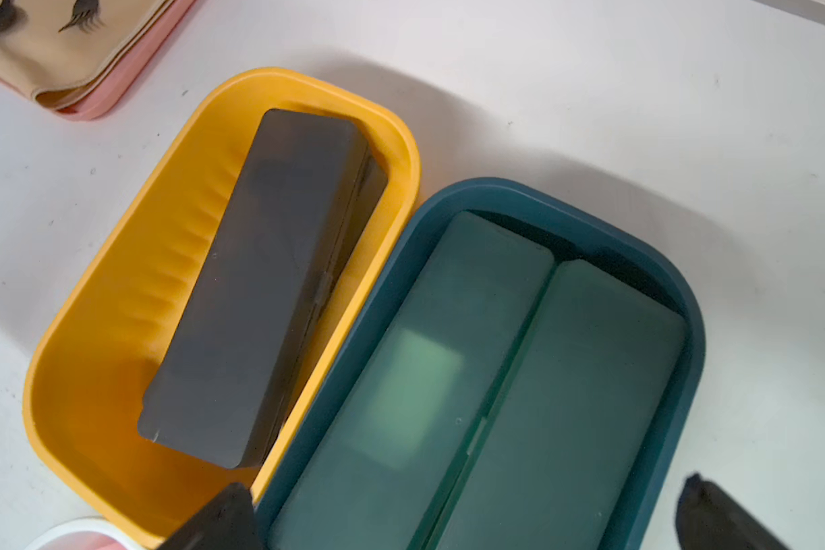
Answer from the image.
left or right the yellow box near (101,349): Left
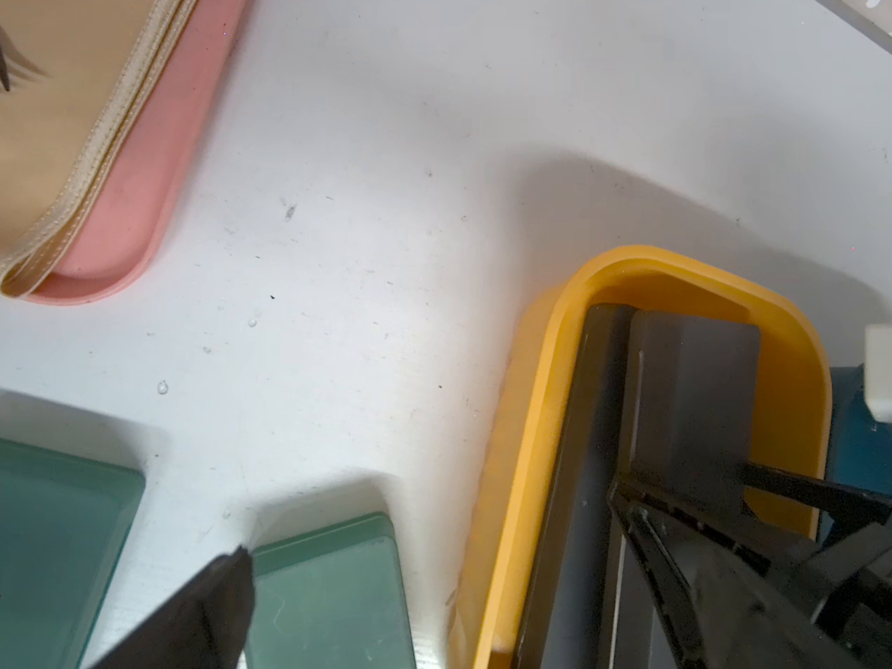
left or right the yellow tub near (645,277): Right
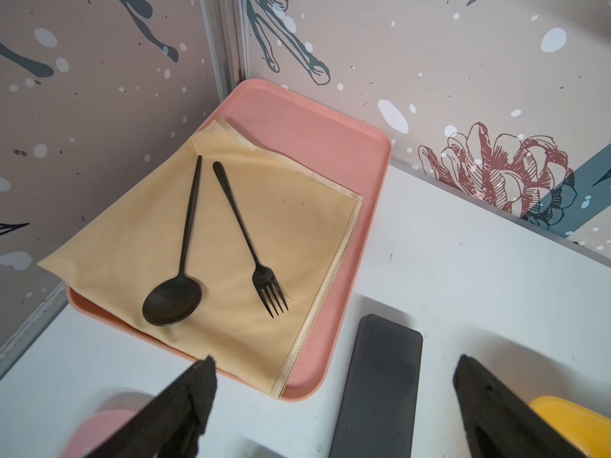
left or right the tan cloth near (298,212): Left
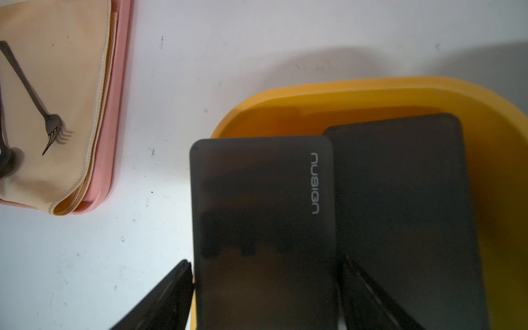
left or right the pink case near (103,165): Left
